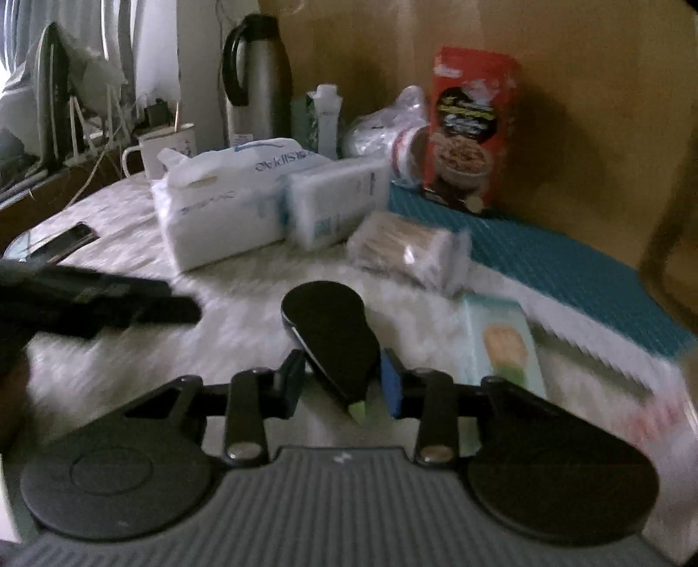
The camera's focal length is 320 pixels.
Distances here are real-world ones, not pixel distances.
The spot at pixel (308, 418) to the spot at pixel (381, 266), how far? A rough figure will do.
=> About 12 cm.
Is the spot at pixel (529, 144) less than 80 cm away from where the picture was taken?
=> Yep.
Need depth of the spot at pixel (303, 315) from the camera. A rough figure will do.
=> About 15 cm.
